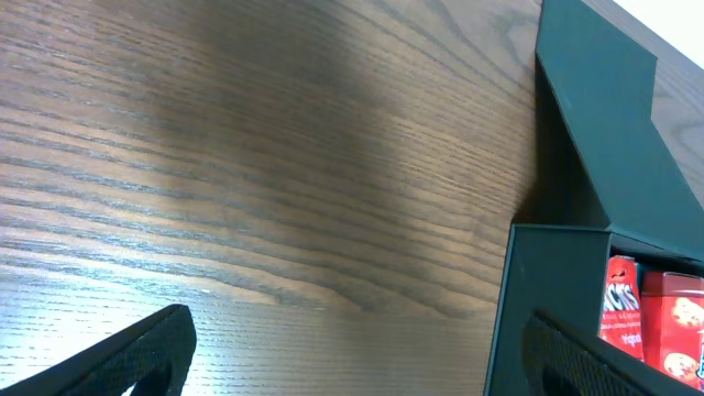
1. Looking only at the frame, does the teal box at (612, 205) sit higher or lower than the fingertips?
The teal box at (612, 205) is higher in the frame.
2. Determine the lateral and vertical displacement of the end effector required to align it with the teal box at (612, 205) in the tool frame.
Shift 18.2cm right and 4.2cm down.
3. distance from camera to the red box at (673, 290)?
Roughly 29.4cm from the viewpoint.
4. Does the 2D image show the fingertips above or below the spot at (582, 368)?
The fingertips appear above the spot at (582, 368) in the 2D image.
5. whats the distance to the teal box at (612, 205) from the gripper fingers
About 24.1cm from the teal box at (612, 205).
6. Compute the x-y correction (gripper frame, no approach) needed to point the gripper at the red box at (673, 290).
Shift 26.5cm right and 12.7cm down.
